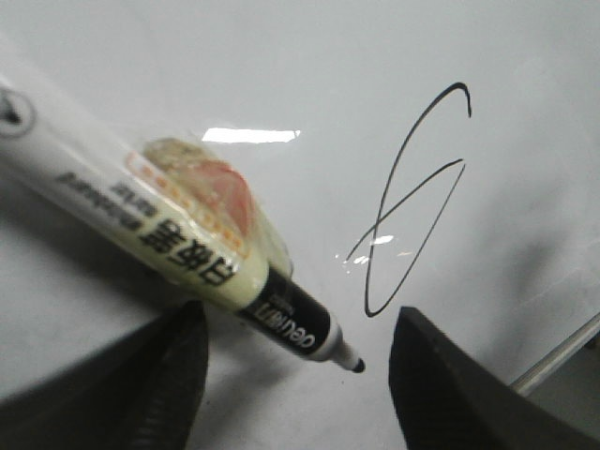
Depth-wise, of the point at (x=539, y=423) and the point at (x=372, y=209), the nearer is the point at (x=539, y=423).
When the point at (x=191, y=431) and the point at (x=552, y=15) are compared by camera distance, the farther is the point at (x=552, y=15).
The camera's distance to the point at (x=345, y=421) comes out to 7.3 inches.
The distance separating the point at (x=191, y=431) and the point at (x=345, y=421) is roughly 2.9 inches.
